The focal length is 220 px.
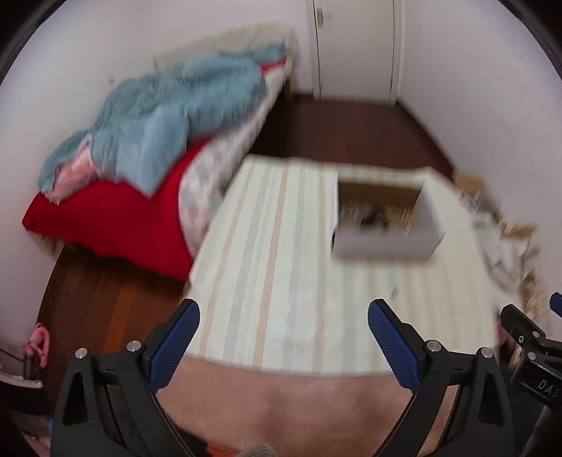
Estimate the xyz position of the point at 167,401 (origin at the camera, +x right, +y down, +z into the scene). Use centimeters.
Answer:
(-17.6, 25.0, 22.2)

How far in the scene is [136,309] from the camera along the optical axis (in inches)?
30.55

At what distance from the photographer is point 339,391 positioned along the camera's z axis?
0.225 m

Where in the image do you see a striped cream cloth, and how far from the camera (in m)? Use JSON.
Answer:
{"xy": [281, 253], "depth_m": 0.362}

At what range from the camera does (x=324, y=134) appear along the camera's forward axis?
142.7 cm

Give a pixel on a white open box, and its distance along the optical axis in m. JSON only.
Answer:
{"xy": [385, 220], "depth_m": 0.362}

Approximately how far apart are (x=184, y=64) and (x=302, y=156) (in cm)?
110.5

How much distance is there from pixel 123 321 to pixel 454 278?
46.46 inches

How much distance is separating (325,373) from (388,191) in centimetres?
32.2

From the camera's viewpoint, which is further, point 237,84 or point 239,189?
point 237,84

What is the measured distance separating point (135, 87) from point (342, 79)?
78.87 inches

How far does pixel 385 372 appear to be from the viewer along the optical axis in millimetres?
231

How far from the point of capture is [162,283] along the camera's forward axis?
84.7 cm

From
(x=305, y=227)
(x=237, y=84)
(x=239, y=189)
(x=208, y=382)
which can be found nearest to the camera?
(x=208, y=382)

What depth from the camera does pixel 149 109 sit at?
2.652 feet

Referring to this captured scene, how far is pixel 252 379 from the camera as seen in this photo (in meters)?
0.248

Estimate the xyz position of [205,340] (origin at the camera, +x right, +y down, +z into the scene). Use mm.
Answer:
(-116, 154, 285)

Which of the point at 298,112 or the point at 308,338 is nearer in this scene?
the point at 308,338

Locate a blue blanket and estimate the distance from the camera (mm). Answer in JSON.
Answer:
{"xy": [165, 116], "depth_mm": 428}

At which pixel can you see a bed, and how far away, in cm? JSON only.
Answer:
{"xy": [116, 211], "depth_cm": 48.5}

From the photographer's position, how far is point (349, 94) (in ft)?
6.222
